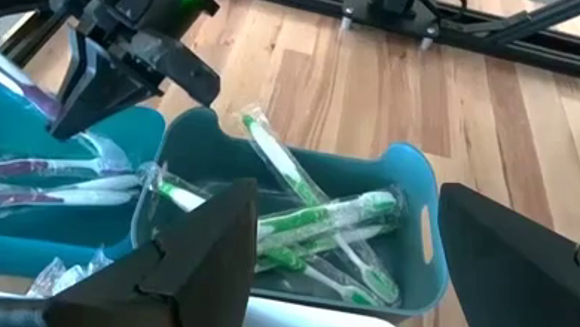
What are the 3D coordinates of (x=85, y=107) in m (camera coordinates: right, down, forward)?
(-0.141, -0.039, 0.334)

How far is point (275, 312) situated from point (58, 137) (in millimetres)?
196

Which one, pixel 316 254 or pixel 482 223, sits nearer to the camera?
pixel 482 223

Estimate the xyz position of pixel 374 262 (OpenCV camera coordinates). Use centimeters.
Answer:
(6.2, 7.2, 36.0)

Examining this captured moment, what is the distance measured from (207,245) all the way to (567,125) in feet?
1.919

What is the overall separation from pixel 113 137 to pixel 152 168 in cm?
9.0

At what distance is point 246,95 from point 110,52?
199mm

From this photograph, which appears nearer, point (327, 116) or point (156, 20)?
point (156, 20)

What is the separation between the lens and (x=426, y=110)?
52.9 centimetres

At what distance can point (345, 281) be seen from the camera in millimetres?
340

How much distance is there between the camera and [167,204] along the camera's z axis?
32.6cm

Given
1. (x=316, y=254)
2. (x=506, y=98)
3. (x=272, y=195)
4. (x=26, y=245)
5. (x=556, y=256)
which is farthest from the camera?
(x=506, y=98)

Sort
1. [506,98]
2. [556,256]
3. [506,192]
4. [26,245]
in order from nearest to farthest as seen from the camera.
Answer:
[556,256] → [26,245] → [506,192] → [506,98]

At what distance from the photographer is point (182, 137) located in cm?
36.3

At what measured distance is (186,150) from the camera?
0.370m

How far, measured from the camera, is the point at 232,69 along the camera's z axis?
20.56 inches

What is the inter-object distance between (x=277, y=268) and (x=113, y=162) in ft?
0.524

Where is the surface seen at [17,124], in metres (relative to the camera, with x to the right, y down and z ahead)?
(-0.217, -0.032, 0.388)

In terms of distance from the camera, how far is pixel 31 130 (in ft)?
1.275

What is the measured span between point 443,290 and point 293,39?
367 mm

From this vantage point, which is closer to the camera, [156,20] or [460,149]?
[156,20]

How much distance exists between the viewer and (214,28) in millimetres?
561

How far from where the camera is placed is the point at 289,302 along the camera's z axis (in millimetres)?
290
